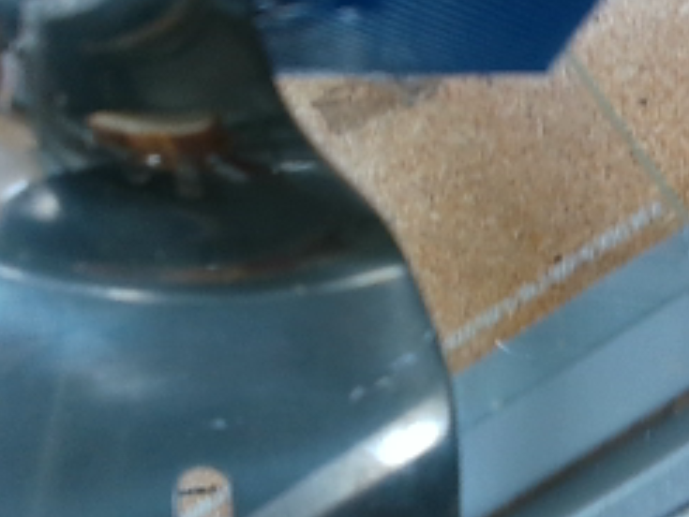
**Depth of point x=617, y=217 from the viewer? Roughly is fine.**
Somewhere near 21 centimeters.

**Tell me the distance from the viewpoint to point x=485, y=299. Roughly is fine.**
The depth is 22 centimeters.

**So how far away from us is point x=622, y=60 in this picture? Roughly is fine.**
About 21 centimeters from the camera.

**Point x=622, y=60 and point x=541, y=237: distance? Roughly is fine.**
~5 centimeters

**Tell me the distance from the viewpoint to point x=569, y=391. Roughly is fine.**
Its depth is about 15 centimeters.

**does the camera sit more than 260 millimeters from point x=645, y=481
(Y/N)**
N

